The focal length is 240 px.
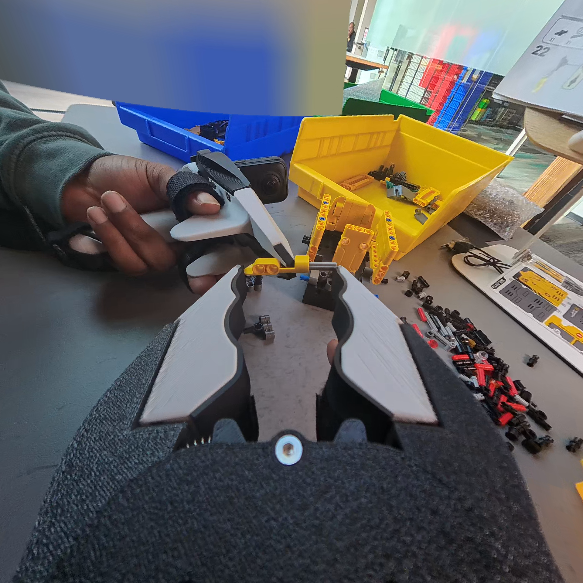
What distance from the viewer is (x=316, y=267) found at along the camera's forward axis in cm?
14.0

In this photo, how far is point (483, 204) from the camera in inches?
17.35

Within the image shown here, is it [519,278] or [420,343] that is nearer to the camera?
[420,343]

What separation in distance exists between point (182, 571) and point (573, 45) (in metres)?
0.435

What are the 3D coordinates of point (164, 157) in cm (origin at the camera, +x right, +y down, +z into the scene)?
(-20.7, -21.7, 39.7)

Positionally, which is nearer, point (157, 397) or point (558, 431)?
point (157, 397)

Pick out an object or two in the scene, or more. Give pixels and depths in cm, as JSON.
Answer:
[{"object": "instruction sheet", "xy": [536, 299], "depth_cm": 29.6}, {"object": "blue bin", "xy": [176, 138], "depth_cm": 35.4}, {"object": "part-built yellow brick model", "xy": [350, 233], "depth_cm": 19.7}, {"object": "dark connector", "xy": [261, 328], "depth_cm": 20.4}, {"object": "grey axle", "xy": [322, 266], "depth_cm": 14.0}, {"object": "yellow bin", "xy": [347, 142], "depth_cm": 40.2}]

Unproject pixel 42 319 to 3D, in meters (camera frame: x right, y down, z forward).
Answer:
(-0.186, 0.021, 0.183)

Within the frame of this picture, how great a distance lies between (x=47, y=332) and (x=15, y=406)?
5.2 centimetres

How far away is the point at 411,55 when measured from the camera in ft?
13.894

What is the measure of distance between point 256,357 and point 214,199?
120 millimetres

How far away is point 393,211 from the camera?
16.07 inches

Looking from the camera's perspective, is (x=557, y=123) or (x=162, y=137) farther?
(x=162, y=137)

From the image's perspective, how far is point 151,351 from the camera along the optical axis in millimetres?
79

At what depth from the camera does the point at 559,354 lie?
0.257 meters

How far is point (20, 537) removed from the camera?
11.2 cm

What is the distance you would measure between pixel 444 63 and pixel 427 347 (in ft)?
18.735

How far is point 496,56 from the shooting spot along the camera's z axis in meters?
3.151
